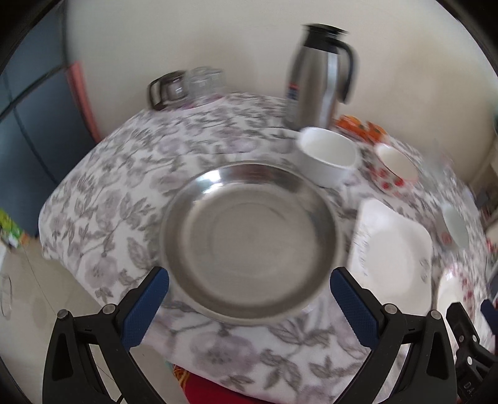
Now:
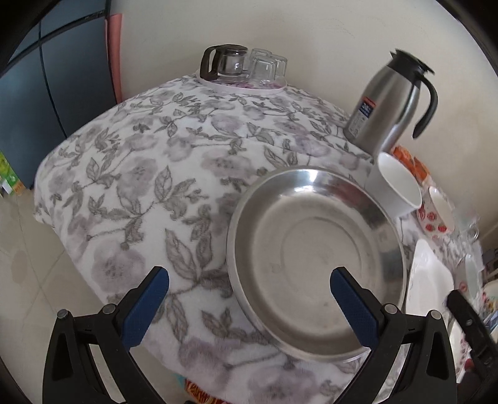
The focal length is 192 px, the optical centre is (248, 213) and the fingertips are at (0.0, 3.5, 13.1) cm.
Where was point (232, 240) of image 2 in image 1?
[161, 240]
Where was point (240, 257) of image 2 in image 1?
[171, 252]
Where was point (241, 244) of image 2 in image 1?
[172, 241]
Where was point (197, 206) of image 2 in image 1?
[147, 217]
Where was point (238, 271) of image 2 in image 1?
[170, 263]
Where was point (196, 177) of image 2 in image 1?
[147, 196]
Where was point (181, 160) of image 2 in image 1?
[137, 185]
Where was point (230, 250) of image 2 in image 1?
[161, 248]
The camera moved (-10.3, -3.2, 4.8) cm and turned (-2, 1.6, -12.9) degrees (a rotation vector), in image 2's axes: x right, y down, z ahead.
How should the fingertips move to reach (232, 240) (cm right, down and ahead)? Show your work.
Same point in image 1: (161, 240)
Lens distortion: too large to triangulate
Depth by eye ≈ 17.1 cm
Right of the camera = (x - centre x) · depth / focal length = (232 - 248) · 17.1 / 192 = -1.4 cm
Down from the camera = (y - centre y) · depth / focal length = (240 - 213) · 17.1 / 192 = 2.4 cm
Offset = (right, down, depth) - fingertips = (-1.4, 2.4, 17.1) - (0.0, 3.5, 13.1) = (-1.4, -1.1, 4.0) cm
Would closing now pinch that exact spot? no
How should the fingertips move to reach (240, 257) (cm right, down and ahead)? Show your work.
Same point in image 1: (171, 252)
Lens distortion: too large to triangulate
Depth by eye ≈ 18.0 cm
Right of the camera = (x - centre x) · depth / focal length = (240 - 248) · 18.0 / 192 = -0.8 cm
Down from the camera = (y - centre y) · depth / focal length = (257 - 213) · 18.0 / 192 = 4.1 cm
Offset = (right, down, depth) - fingertips = (-0.8, 4.1, 18.0) - (0.0, 3.5, 13.1) = (-0.8, 0.6, 4.9) cm
Would closing now pinch that exact spot? no
